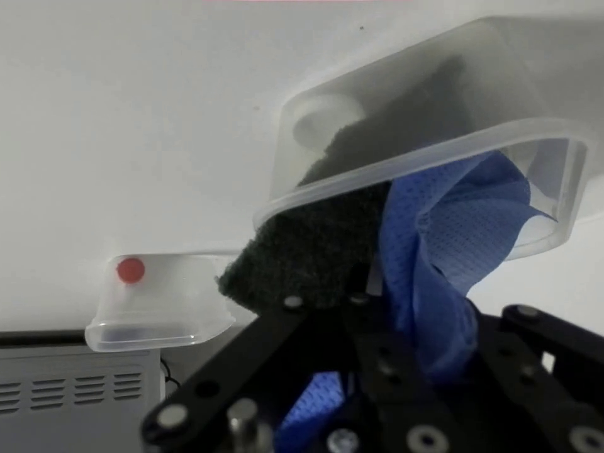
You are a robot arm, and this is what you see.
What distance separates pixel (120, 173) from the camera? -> Looks like 24.1cm.
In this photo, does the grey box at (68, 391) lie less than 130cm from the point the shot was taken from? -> Yes.
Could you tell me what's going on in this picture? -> A black gripper is at a blue cloth and a dark, rough-textured pad by a clear plastic container on a white surface, with a smaller clear container holding a red round object nearby.
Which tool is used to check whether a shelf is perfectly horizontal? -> A spirit level
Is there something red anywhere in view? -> Yes, there is.
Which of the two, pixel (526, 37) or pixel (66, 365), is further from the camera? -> Pixel (66, 365), it's more distant.
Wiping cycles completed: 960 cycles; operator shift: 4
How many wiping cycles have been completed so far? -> 960 cycles
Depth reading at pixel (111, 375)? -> I'd say 70.4cm.
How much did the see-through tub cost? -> The photo can't tell me its price.
